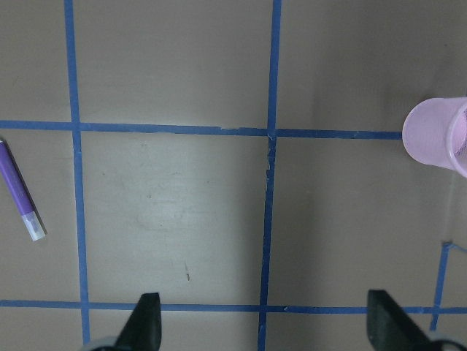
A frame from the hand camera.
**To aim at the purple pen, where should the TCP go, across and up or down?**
Left 291 millimetres; up 30 millimetres.

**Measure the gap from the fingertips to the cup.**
295 millimetres.

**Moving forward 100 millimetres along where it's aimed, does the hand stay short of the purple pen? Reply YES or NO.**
YES.

